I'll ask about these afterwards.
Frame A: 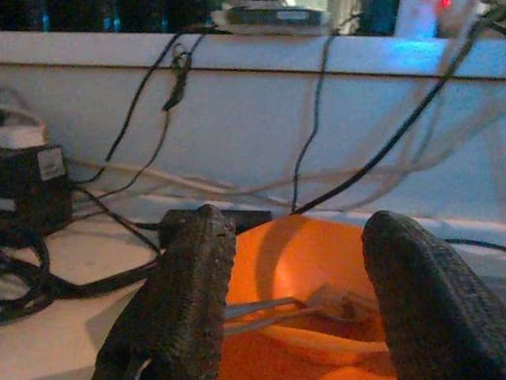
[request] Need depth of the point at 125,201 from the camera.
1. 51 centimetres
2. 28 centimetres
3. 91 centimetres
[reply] 1
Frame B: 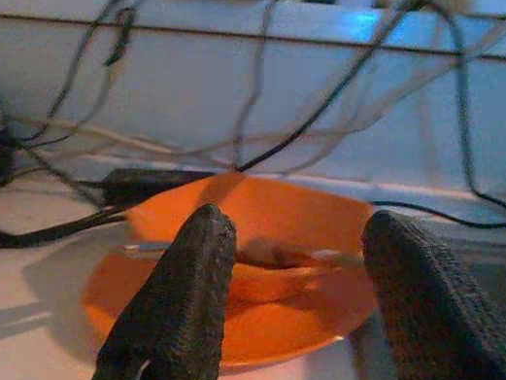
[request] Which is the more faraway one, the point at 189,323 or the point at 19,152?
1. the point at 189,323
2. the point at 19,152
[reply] 2
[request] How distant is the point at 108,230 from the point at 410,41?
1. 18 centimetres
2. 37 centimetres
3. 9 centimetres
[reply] 2
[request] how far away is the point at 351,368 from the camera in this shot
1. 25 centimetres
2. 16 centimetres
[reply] 1
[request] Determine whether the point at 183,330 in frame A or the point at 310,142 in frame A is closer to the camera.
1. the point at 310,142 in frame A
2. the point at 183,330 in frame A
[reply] 2
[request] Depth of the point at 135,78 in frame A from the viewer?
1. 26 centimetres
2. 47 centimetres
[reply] 2
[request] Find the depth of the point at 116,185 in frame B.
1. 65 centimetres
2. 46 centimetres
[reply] 2
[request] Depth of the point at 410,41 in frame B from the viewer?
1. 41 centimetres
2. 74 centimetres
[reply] 1
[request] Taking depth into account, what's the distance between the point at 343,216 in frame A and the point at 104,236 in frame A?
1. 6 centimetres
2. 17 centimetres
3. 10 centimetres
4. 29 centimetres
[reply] 4
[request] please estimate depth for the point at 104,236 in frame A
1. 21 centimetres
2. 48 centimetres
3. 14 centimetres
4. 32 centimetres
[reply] 2
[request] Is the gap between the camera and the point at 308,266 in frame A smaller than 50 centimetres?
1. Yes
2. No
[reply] 1
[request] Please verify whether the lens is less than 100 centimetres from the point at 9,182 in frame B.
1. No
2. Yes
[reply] 2
